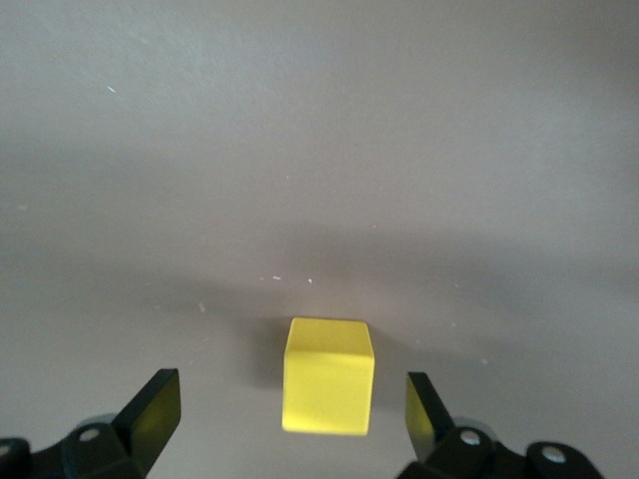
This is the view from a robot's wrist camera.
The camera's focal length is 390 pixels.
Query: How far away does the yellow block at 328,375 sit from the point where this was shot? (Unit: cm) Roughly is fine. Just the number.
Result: 21
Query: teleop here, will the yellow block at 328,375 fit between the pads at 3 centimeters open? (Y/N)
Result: N
